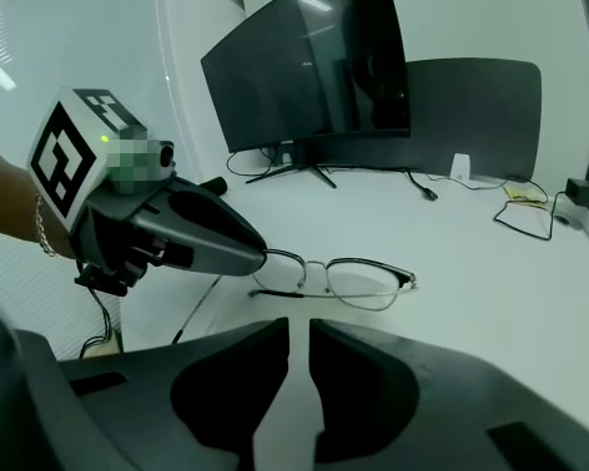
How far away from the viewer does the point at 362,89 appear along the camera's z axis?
0.993 ft

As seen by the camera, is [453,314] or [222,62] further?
[222,62]

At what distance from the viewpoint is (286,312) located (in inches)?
6.63

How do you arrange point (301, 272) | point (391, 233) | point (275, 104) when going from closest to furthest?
point (301, 272), point (391, 233), point (275, 104)

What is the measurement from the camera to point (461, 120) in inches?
10.67

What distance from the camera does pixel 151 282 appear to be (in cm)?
24.3

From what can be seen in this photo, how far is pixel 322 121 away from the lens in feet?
1.305

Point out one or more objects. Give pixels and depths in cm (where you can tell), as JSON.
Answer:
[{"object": "dark monitor", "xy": [312, 60], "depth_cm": 31.7}, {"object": "grey panel", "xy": [474, 110]}, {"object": "glasses", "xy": [333, 277]}]

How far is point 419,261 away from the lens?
0.597 feet

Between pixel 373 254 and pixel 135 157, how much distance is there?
0.803 ft

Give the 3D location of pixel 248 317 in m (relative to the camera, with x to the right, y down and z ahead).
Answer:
(-0.043, 0.078, 0.171)

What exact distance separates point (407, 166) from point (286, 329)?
1.562 ft

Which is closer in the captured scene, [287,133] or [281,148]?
[287,133]

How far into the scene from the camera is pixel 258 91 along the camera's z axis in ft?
1.460

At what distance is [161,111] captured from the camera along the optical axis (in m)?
0.628

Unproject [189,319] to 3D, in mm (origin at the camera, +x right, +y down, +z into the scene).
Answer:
(-111, 89, 177)

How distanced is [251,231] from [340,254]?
0.110m

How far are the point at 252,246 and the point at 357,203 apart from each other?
233mm
